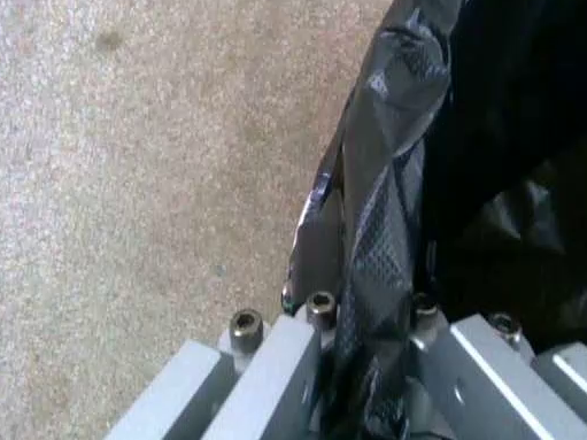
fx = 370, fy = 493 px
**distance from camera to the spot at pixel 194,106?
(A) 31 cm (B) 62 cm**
A

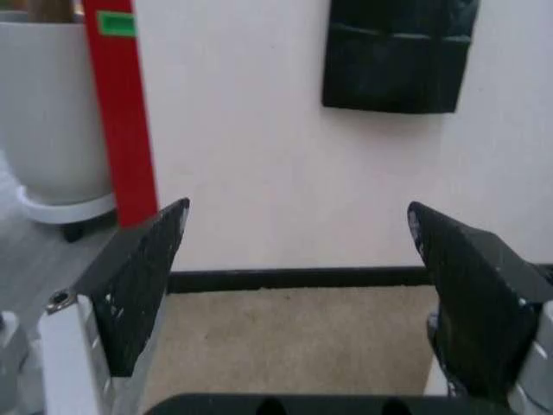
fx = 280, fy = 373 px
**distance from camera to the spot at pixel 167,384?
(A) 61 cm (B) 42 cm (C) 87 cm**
A

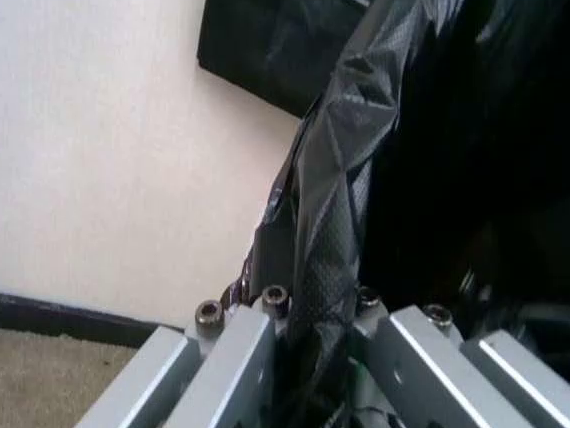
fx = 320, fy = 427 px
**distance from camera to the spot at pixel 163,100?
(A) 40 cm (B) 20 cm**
A

